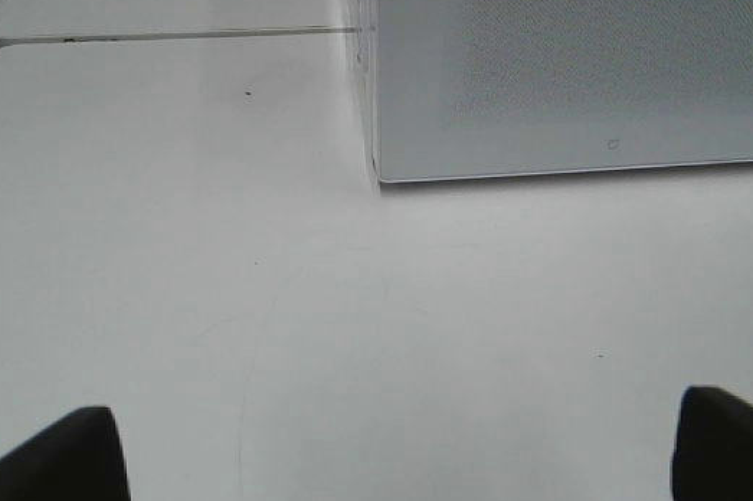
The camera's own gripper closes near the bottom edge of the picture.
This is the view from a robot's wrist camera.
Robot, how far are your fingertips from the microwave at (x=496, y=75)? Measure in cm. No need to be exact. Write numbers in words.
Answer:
thirty-nine centimetres
